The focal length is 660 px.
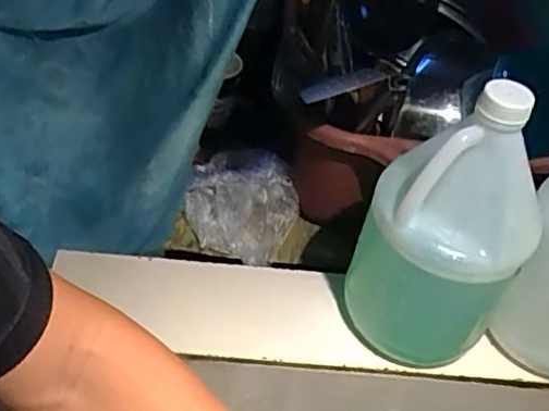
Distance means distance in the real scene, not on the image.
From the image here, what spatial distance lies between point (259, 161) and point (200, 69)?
230 millimetres

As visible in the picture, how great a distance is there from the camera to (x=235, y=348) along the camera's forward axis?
0.674 metres

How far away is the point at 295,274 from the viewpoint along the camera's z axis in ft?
2.494

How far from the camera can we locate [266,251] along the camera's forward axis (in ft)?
2.794

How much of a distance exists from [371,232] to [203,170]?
0.306 meters

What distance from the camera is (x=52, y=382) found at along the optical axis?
0.333m

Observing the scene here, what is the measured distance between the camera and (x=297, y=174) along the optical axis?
0.912 meters

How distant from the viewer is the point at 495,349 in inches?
28.11

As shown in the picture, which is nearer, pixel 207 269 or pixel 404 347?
pixel 404 347

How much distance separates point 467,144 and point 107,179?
0.424m

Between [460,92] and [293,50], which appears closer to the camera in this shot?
[293,50]

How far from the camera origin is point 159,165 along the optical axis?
729 millimetres

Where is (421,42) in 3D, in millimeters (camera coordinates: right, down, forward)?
(183, -204, 837)

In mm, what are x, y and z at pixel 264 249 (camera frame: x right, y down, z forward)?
(-14, 57, 853)

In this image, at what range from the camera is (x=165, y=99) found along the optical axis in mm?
728

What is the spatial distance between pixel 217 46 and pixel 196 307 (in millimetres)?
275

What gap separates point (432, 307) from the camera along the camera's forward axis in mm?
628

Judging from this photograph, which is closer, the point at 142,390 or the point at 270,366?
the point at 142,390

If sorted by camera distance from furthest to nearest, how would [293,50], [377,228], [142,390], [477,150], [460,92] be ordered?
[460,92]
[293,50]
[377,228]
[477,150]
[142,390]

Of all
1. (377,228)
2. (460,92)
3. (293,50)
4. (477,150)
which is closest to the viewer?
(477,150)

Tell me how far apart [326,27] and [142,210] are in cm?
30.1

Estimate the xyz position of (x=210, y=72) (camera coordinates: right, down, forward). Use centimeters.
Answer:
(-6.4, -13.5, 66.4)

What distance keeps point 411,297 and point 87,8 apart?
448 millimetres
